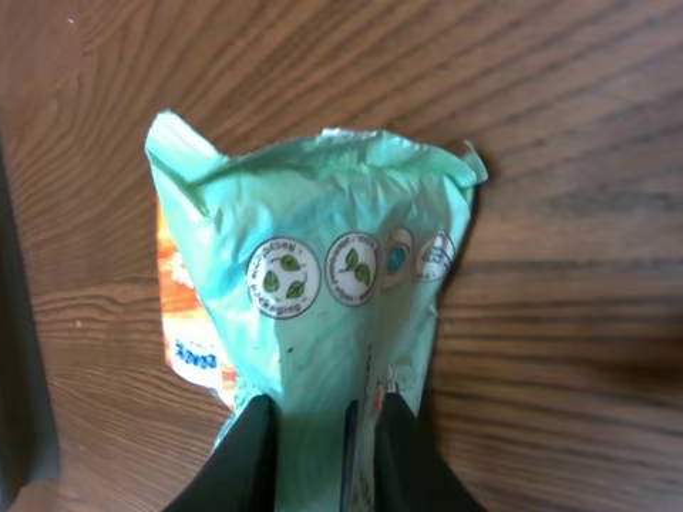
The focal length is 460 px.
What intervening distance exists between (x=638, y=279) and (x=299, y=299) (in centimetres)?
7.1

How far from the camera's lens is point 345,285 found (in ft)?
0.294

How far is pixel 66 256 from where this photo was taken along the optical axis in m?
0.305

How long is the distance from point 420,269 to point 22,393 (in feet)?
1.230

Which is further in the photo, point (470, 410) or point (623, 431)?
point (470, 410)

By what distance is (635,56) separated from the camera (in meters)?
0.094

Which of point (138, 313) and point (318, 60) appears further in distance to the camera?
point (138, 313)

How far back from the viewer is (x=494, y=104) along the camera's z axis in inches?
4.42

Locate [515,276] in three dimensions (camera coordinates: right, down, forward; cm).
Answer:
(4.2, 0.5, 11.4)

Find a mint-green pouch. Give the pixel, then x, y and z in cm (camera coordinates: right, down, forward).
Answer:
[319, 243], at (-0.4, -0.2, 8.7)

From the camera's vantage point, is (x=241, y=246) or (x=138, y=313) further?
(x=138, y=313)

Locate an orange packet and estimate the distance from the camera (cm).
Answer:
(179, 307), 16.7 cm

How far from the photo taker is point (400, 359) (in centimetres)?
12.1

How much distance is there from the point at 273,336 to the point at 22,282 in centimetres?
37.7

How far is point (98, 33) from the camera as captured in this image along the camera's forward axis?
234 mm

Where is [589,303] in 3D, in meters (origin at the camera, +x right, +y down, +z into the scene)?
(0.055, 0.011, 0.105)

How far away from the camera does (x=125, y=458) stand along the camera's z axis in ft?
0.934

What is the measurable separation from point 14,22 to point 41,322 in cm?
22.3

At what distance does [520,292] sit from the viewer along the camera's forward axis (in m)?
0.114
